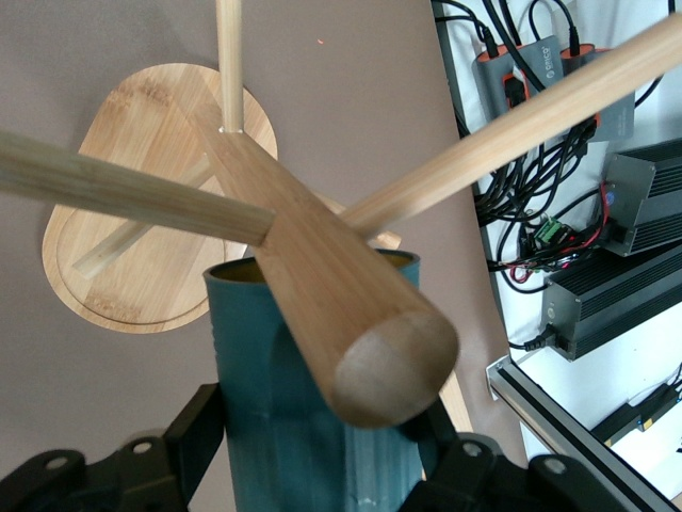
What is the fingertip distance to the cup located at column 279, row 417? Use cm. Round it. Answer in JSON.
Answer:
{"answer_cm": 6}
